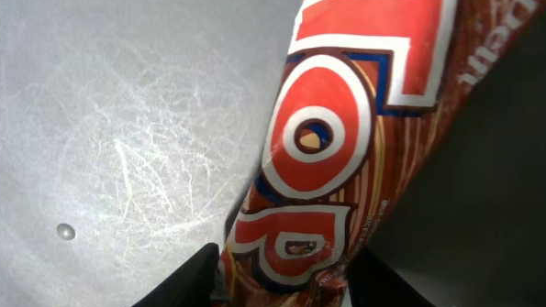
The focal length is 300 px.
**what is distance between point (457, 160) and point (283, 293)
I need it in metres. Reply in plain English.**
The straight-line distance between point (457, 160) and point (283, 293) is 0.059 meters.

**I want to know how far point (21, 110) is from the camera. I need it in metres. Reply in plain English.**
From the lens, point (21, 110) is about 0.092 meters away.

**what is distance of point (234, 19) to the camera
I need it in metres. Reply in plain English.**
The camera depth at point (234, 19) is 0.076 meters.

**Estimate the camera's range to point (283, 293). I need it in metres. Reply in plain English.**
In camera coordinates, point (283, 293) has a depth of 0.072 meters.

